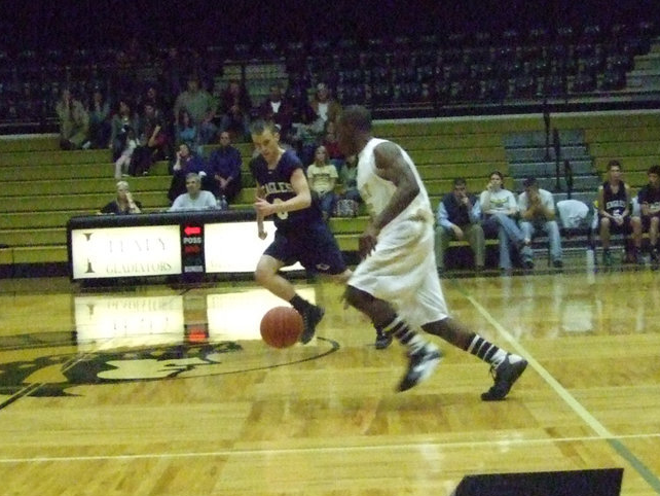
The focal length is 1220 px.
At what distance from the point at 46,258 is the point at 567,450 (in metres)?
14.3

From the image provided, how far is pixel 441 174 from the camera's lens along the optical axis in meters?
19.3

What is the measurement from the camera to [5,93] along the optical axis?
21.9m

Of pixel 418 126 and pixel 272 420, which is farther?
pixel 418 126

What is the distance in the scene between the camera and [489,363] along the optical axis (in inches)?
226

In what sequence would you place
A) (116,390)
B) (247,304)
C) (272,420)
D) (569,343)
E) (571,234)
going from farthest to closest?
(571,234)
(247,304)
(569,343)
(116,390)
(272,420)

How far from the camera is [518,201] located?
16465mm

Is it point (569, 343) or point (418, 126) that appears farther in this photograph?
point (418, 126)

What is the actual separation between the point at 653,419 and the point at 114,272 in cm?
1097

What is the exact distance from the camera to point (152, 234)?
15235mm

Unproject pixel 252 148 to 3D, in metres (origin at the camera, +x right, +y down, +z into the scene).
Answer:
(-1.25, -1.60, 19.67)

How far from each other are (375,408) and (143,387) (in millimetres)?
1489

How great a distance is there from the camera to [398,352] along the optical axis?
299 inches

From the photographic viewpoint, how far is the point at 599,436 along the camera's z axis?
4.69m

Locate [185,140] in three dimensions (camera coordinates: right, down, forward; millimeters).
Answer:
(-2298, -1709, 19402)

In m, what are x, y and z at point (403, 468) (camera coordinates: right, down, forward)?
(0.26, 0.77, 4.27)

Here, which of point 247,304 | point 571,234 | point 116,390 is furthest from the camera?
point 571,234

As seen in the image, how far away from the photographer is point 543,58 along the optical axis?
21719 millimetres

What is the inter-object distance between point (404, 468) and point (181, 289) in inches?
415

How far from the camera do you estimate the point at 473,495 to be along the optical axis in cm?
383

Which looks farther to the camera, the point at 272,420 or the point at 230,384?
the point at 230,384

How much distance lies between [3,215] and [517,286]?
30.3ft

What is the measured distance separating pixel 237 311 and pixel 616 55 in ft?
42.4
